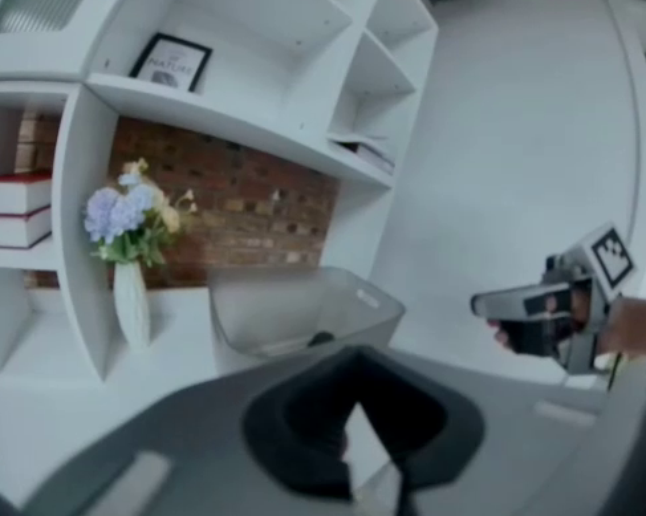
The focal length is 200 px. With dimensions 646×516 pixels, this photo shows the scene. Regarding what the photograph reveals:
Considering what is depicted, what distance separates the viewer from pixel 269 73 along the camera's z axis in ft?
1.413

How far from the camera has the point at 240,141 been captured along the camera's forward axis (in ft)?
1.493

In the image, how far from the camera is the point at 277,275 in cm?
47.4

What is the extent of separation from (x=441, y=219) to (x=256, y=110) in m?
0.770

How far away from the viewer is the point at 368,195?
622mm

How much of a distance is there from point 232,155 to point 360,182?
415 millimetres

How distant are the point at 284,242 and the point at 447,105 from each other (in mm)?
961

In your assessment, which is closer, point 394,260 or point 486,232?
point 486,232

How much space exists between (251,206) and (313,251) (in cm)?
32.6

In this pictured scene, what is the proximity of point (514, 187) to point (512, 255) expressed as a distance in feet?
0.843

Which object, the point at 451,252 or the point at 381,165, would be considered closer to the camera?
the point at 381,165

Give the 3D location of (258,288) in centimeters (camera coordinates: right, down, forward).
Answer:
(-15.0, 7.0, 45.7)

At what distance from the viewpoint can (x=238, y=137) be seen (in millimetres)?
408

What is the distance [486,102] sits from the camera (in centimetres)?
53.5

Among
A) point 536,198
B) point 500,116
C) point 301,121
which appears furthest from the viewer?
point 500,116

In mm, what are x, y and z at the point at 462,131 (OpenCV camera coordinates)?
(580, -546, 634)

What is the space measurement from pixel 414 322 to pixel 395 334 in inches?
4.86

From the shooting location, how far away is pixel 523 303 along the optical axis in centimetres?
13.3

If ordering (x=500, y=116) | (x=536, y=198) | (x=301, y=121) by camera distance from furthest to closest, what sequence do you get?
1. (x=500, y=116)
2. (x=536, y=198)
3. (x=301, y=121)

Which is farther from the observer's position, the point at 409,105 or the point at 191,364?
the point at 409,105

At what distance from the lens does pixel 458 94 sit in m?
0.621

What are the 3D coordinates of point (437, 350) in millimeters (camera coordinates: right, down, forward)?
(485, 416, 742)

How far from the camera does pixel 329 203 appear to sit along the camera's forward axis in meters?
0.810
